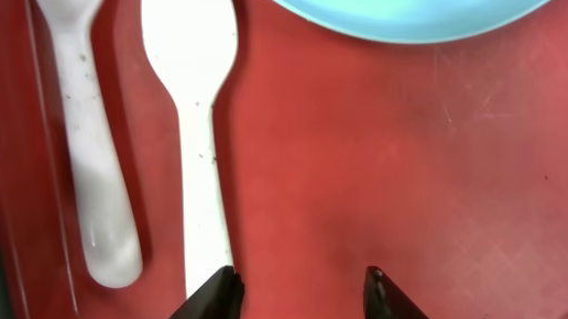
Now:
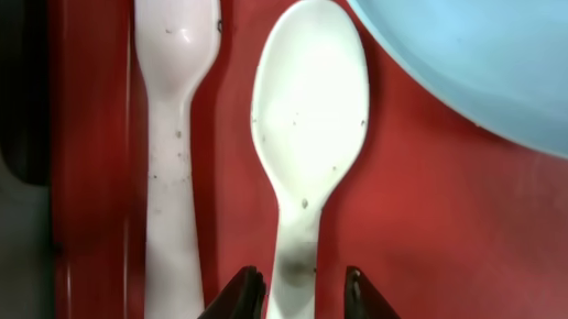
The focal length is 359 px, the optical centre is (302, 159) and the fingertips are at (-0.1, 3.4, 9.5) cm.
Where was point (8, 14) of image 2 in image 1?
out of view
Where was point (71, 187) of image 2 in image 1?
out of view
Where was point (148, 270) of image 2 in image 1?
[76, 183]
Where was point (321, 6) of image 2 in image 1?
out of view
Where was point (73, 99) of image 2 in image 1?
out of view
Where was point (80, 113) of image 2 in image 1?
out of view
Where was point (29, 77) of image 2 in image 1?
out of view
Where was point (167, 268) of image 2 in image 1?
[94, 179]
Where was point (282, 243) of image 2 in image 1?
[185, 138]
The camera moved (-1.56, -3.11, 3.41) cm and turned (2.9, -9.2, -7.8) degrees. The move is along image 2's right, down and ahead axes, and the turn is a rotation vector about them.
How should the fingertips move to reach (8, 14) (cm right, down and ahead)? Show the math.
Same point in image 1: out of view, so can't triangulate
Depth by eye ≈ 8.8 cm
Right of the camera = (x - centre x) · depth / focal length = (8 - 302) · 8.8 / 359 = -7.2 cm
Down from the camera = (y - centre y) · depth / focal length = (14 - 159) · 8.8 / 359 = -3.6 cm
From the fingertips = (right, down, depth) - fingertips = (-7.2, -3.6, 8.8) - (-0.1, 3.4, 9.5) = (-7.1, -7.0, -0.7) cm
Is that point where the fingertips would close? no
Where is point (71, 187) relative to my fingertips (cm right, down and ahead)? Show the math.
Same point in image 1: out of view, so can't triangulate
Depth by eye ≈ 10.7 cm
Right of the camera = (x - centre x) · depth / focal length = (71 - 302) · 10.7 / 359 = -6.9 cm
Down from the camera = (y - centre y) · depth / focal length = (187 - 159) · 10.7 / 359 = 0.8 cm
From the fingertips = (right, down, depth) - fingertips = (-6.9, 0.8, 10.7) - (-0.1, 3.4, 9.5) = (-6.8, -2.6, 1.2) cm
Is that point where the fingertips would close? no
